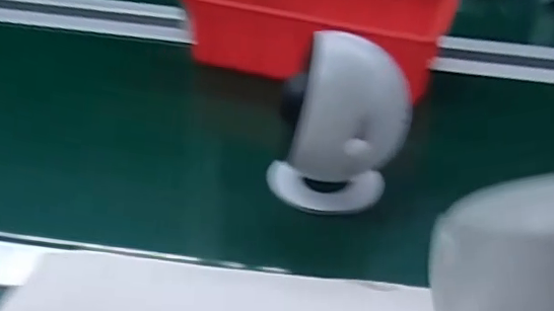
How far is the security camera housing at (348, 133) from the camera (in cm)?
44.9
